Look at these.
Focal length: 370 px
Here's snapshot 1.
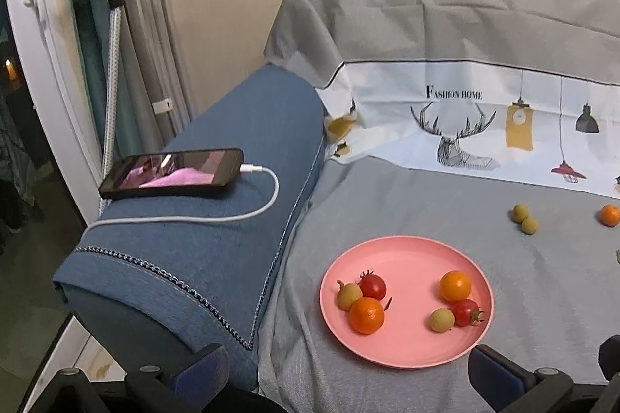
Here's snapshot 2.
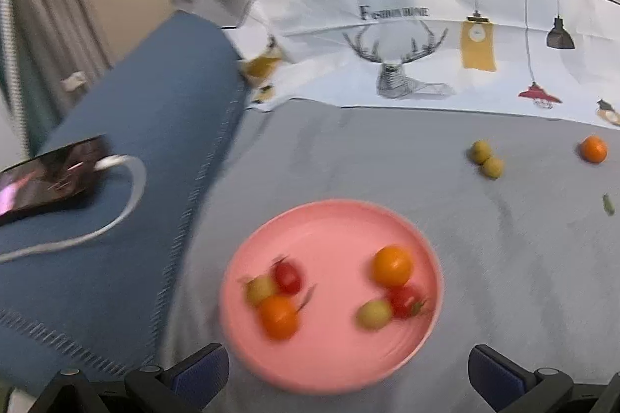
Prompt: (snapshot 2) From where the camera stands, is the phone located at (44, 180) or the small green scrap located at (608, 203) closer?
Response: The phone.

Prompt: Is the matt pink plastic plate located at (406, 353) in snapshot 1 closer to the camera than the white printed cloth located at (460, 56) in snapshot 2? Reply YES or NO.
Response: YES.

